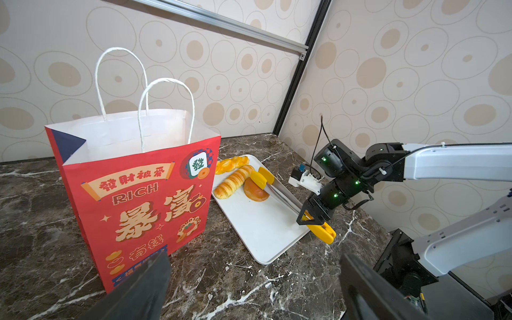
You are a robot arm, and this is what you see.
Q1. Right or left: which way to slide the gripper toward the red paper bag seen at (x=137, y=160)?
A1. Left

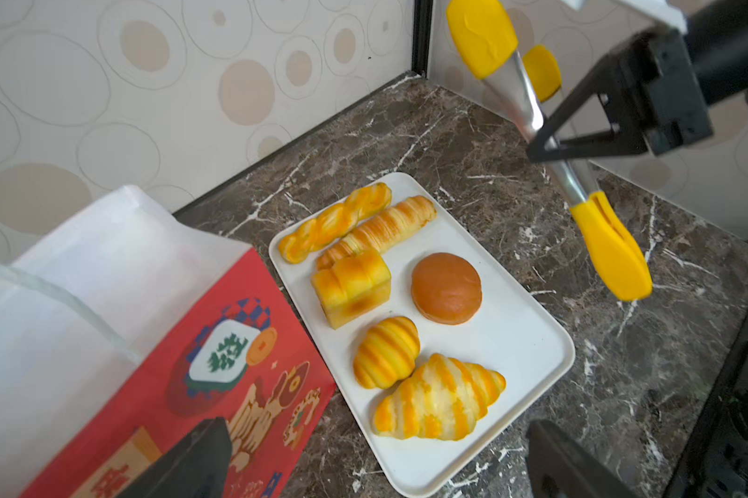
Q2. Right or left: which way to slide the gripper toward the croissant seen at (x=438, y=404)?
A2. Right

